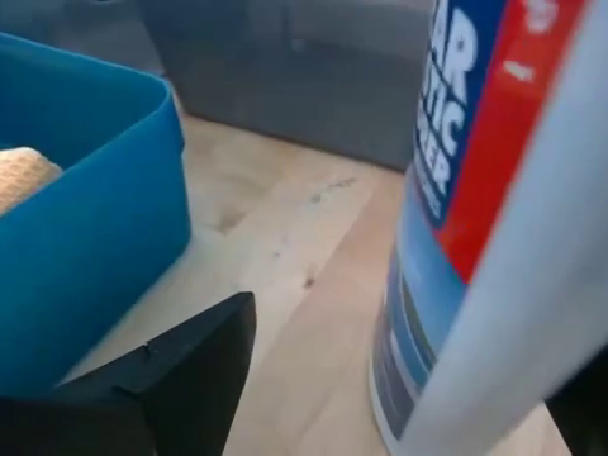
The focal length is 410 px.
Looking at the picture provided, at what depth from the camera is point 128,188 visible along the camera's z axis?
0.143 metres

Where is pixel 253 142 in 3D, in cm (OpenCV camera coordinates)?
(-2.9, -5.0, 24.7)

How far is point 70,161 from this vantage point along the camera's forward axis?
20.4cm

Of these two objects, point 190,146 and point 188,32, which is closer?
point 188,32

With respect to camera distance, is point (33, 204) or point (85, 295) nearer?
point (33, 204)

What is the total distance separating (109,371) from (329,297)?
0.111 m

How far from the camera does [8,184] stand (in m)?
0.145

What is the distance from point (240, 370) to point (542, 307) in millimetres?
67

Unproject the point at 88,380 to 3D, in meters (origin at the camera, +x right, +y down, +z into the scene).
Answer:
(-0.032, 0.023, 0.065)

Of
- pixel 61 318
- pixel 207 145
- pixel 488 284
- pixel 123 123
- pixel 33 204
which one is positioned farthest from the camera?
pixel 207 145

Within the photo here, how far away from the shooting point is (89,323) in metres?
0.152

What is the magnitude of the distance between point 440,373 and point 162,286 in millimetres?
133

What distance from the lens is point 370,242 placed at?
0.190 meters

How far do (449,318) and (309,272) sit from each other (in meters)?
0.115

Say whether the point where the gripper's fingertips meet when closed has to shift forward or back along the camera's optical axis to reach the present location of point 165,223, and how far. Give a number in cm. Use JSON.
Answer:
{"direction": "forward", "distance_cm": 6.1}

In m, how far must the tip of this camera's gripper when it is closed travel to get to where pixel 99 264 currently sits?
0.096

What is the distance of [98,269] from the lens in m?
0.144

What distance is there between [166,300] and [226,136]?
0.383ft

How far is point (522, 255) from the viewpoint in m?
0.050

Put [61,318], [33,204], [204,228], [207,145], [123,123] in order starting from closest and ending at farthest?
[33,204] → [61,318] → [123,123] → [204,228] → [207,145]

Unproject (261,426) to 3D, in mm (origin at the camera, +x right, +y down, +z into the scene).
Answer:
(-14, 65, 136)

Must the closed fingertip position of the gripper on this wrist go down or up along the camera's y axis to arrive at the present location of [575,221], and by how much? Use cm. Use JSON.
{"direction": "up", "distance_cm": 2.1}

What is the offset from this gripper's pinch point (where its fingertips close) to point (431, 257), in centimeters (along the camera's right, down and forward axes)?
(0.0, -1.5, -4.3)

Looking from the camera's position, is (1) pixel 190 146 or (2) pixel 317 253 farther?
(1) pixel 190 146

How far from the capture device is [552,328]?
57 millimetres

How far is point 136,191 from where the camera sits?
147mm

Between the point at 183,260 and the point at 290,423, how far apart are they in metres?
0.088
